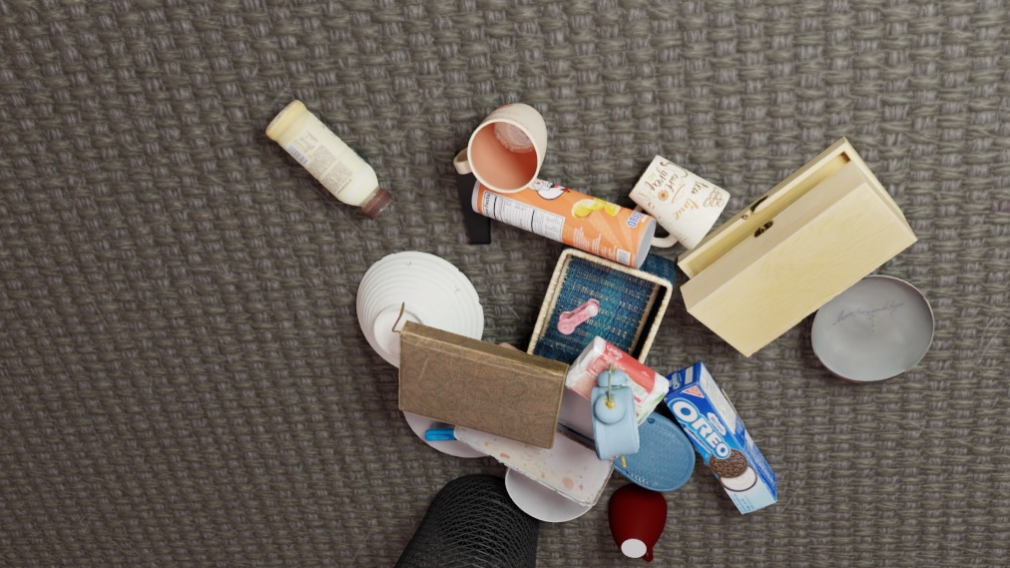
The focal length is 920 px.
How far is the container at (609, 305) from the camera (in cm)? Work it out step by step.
Endpoints: (541, 305), (668, 305)
Real size: about 16.2 cm
Size in pixels = 668 - 541 = 127 px
Depth = focal length * real size / size in pixels = 920 * 16.2 / 127 = 117.4 cm
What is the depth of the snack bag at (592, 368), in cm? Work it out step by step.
Endpoints: (577, 358), (654, 408)
Real size: about 11.6 cm
Size in pixels = sqrt((654 - 577)^2 + (408 - 358)^2) = 92 px
Depth = focal length * real size / size in pixels = 920 * 11.6 / 92 = 116.0 cm
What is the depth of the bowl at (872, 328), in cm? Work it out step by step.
Endpoints: (811, 328), (934, 328)
Real size: about 15.3 cm
Size in pixels = 934 - 811 = 123 px
Depth = focal length * real size / size in pixels = 920 * 15.3 / 123 = 114.4 cm
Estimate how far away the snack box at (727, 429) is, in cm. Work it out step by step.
Endpoints: (675, 371), (767, 507)
Real size: about 22.3 cm
Size in pixels = sqrt((767 - 675)^2 + (507 - 371)^2) = 164 px
Depth = focal length * real size / size in pixels = 920 * 22.3 / 164 = 125.1 cm
